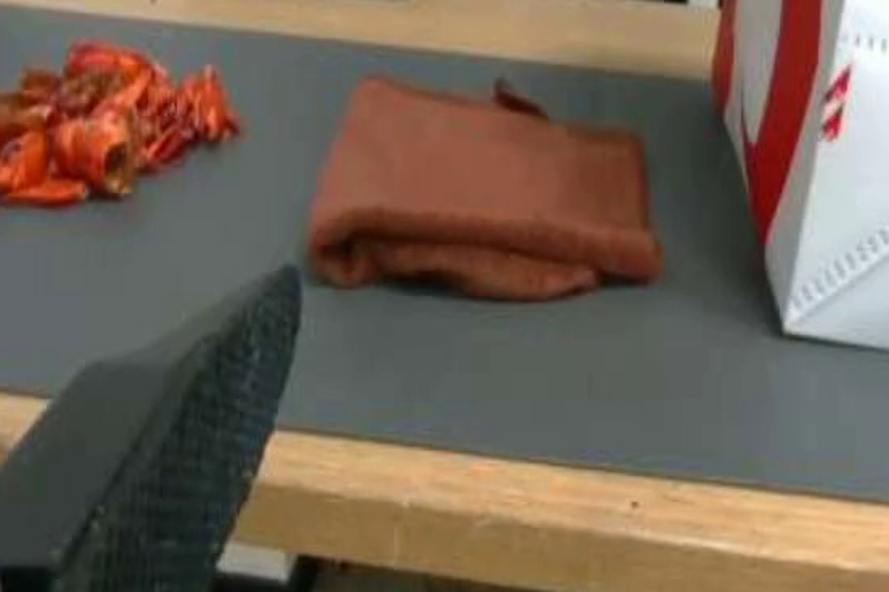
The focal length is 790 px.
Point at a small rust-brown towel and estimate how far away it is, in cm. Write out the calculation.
Position in the image: (486, 198)
Endpoints: (319, 177), (646, 203)
Apparent size = sqrt((646 - 319)**2 + (203 - 177)**2) = 328 px
True size ~ 16.3 cm
Distance = focal length * true size / apparent size = 790 * 16.3 / 328 = 39.3 cm
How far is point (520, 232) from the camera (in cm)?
36.0
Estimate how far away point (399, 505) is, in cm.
26.0
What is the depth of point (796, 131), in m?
0.34
